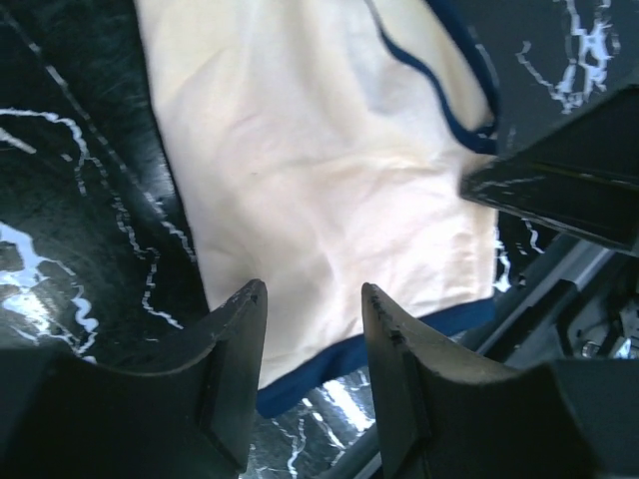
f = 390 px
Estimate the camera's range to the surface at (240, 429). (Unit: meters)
0.101
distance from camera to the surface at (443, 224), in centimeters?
19.7
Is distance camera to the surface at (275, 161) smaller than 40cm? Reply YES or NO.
YES.
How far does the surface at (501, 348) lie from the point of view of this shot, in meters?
0.261
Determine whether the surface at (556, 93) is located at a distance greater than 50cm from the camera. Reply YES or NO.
NO.
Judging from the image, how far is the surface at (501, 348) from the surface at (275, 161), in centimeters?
20.4
